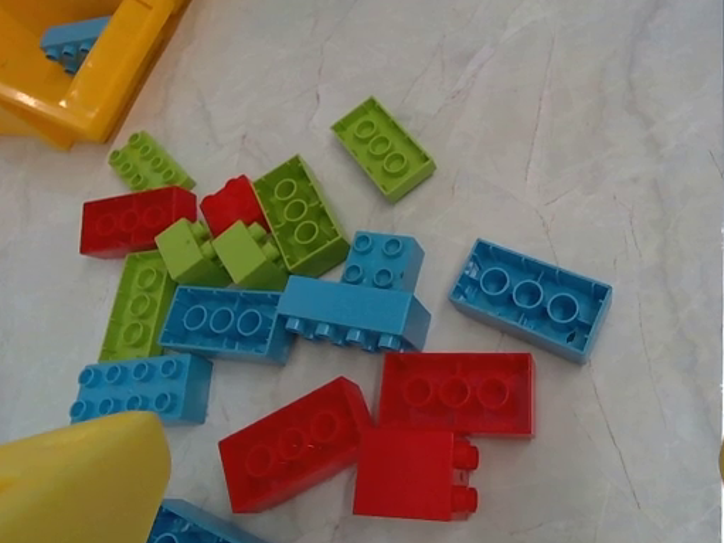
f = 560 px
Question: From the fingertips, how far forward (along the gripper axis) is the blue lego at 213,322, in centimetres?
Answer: ~15.9 cm.

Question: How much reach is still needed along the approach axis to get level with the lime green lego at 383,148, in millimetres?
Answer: ~233 mm.

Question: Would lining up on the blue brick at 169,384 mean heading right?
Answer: No.

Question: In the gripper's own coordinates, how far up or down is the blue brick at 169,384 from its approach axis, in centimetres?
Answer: 11.2 cm down.

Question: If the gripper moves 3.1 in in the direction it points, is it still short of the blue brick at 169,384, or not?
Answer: Yes.

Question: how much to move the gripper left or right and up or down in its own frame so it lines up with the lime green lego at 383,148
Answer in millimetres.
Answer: 32 mm to the left, 23 mm down.

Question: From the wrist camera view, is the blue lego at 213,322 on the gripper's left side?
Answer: Yes.

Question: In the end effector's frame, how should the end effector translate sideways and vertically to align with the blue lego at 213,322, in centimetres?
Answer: 11.2 cm to the left, 8.8 cm down.

